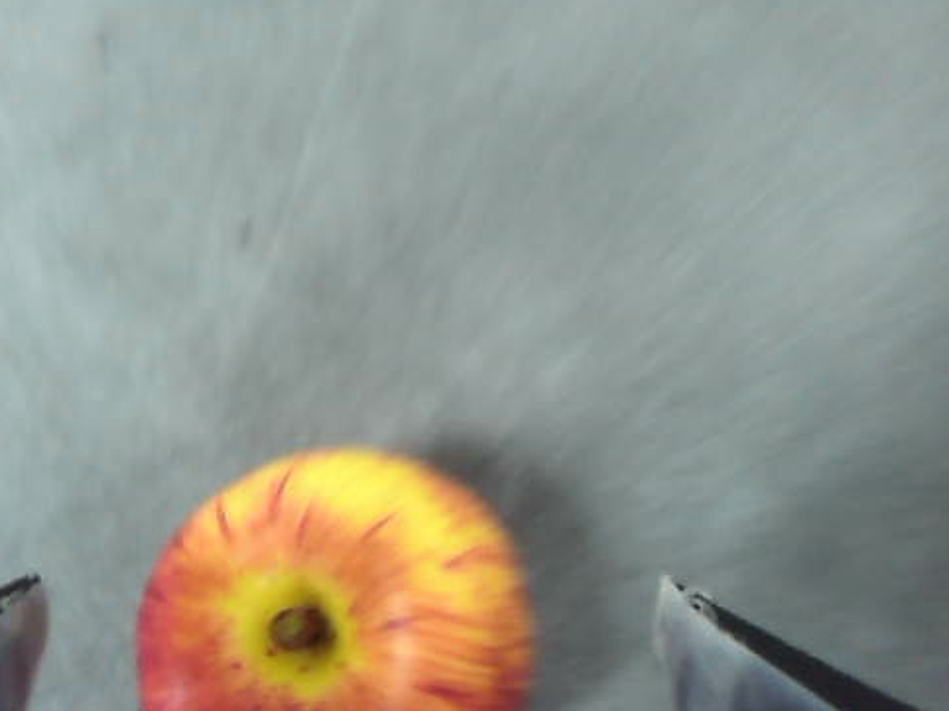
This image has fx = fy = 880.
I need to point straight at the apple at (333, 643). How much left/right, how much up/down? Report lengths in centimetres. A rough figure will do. left: 1, then down: 1
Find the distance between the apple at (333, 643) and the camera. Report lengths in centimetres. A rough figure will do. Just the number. 14
